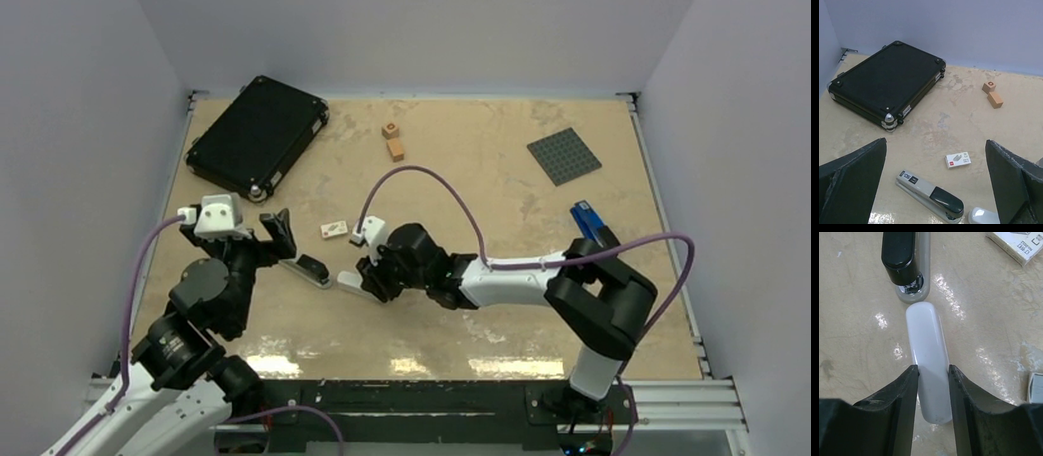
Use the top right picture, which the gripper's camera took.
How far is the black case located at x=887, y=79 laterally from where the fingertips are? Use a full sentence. The left-right offset of the black case located at x=887, y=79 with respect to the end effector is 14.9 cm to the left.
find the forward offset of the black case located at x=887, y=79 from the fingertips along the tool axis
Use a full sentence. Depth-wise, along the approach, the black case located at x=887, y=79 lies in front of the fingers by 32.1 cm.
